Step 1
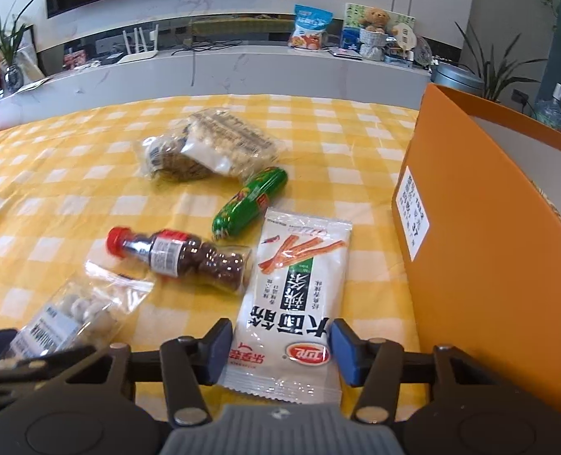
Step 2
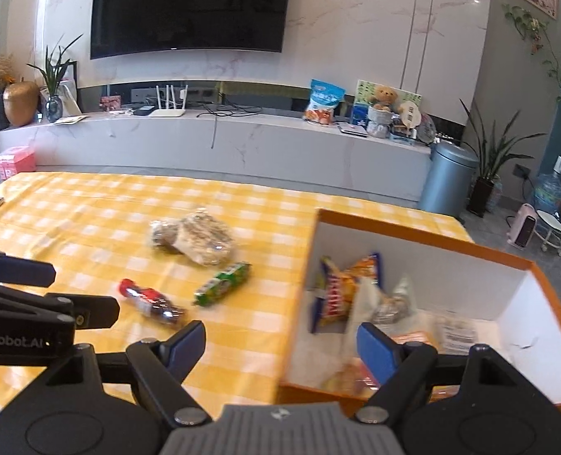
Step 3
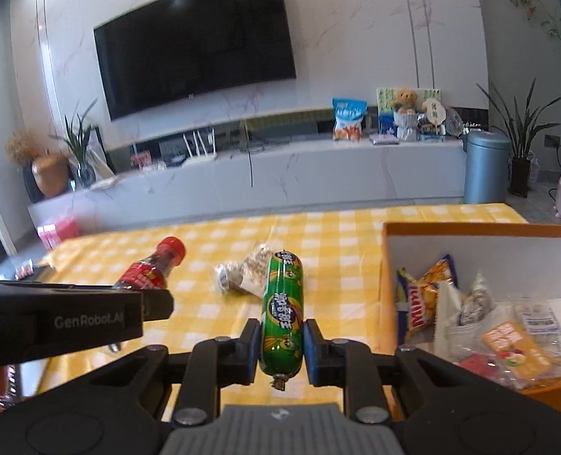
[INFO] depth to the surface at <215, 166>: 1634 millimetres
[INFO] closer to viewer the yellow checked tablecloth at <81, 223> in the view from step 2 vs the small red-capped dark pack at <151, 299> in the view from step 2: the small red-capped dark pack
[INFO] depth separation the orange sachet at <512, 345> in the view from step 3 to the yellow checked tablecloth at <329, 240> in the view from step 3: 340 millimetres
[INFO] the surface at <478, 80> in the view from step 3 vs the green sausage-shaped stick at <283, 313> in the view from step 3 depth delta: 1295 millimetres
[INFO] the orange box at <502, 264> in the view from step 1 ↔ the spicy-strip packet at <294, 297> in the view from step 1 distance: 94 millimetres
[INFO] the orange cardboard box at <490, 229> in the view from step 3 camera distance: 278 millimetres
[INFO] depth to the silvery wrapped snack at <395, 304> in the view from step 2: 271 millimetres
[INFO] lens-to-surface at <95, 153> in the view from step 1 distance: 314 millimetres
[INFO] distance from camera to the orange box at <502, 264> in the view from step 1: 96 millimetres
